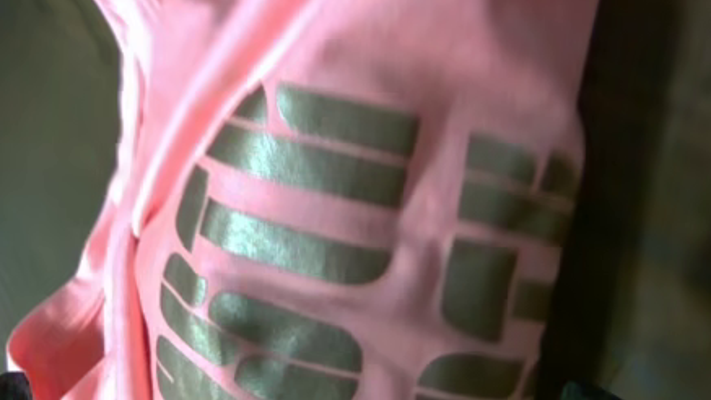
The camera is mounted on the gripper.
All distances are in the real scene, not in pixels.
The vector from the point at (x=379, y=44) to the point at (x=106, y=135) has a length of 18.5 cm.
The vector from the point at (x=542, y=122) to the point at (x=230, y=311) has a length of 7.7 cm.
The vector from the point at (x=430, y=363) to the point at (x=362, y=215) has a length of 3.4 cm.
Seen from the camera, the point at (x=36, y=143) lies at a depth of 27.7 cm.
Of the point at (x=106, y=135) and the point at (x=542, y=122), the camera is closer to the point at (x=542, y=122).
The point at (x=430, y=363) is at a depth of 10.9 cm.
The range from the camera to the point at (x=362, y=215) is 10.9 cm.
